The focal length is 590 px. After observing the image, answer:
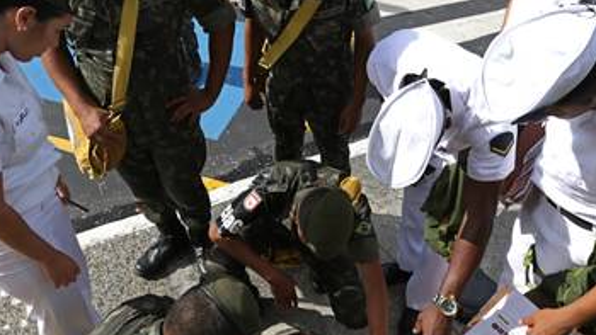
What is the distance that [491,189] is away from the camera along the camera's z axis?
7.65 ft

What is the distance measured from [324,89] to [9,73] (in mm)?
1593

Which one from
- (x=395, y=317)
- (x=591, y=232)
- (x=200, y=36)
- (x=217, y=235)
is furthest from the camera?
(x=200, y=36)

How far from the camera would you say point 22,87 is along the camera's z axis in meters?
2.22

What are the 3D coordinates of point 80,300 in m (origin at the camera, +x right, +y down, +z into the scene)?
(-0.94, 0.58, 2.64)

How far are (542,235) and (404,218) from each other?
3.20 feet

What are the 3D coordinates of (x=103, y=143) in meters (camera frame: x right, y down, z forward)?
(-0.93, -0.12, 2.89)

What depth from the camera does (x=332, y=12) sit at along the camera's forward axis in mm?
2947

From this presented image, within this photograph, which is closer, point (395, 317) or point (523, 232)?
point (523, 232)

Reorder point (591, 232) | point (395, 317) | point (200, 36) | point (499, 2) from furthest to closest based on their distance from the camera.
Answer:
point (499, 2), point (200, 36), point (395, 317), point (591, 232)

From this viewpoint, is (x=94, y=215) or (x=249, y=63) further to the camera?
(x=94, y=215)

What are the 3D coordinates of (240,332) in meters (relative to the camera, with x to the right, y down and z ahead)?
(-0.17, 0.50, 1.80)

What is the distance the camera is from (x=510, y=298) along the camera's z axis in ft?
7.18

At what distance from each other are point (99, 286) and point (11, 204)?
46.7 inches

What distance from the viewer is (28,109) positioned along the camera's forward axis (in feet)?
7.26

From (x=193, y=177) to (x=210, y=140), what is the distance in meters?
1.47

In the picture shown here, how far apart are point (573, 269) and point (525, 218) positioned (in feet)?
0.97

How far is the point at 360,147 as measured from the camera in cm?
448

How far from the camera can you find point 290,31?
292 centimetres

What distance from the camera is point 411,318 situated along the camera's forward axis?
122 inches

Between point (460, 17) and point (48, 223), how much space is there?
5.32m

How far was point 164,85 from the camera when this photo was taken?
296 centimetres

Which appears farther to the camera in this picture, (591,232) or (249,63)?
(249,63)
